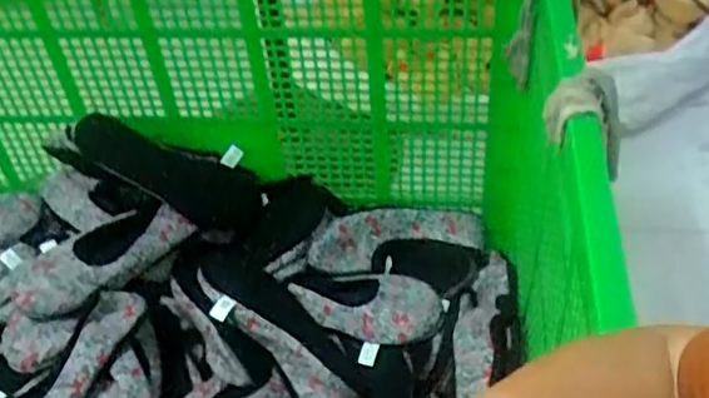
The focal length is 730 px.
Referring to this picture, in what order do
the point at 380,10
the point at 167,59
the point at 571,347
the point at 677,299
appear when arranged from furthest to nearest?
the point at 677,299, the point at 167,59, the point at 380,10, the point at 571,347

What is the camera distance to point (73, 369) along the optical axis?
2.965 ft

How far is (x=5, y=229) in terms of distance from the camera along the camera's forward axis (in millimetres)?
1202

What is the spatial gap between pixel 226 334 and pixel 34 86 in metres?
0.53

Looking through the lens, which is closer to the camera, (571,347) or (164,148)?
(571,347)

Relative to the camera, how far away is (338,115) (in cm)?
114.2

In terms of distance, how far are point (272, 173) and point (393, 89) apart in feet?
0.84

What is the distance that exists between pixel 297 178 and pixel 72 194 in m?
0.36

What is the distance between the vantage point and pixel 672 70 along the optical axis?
58.39 inches

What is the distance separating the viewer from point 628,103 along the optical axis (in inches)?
58.28

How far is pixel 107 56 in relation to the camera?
1.12 m

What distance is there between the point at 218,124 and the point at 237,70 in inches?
4.39

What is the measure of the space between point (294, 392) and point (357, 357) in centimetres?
10.1

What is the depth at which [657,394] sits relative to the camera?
1.109 ft

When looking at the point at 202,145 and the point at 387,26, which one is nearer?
the point at 387,26

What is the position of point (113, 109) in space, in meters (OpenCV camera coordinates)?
(-0.388, -0.144, 1.181)

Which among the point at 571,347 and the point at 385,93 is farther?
the point at 385,93

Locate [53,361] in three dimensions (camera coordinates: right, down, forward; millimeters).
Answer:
(-380, 204, 924)

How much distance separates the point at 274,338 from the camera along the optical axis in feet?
3.18

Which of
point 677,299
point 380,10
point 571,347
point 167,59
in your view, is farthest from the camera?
point 677,299

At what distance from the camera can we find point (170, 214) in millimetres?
1109

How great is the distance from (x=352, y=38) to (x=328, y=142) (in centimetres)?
18.4

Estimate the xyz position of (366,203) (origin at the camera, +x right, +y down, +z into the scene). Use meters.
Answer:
(0.020, 0.007, 1.205)
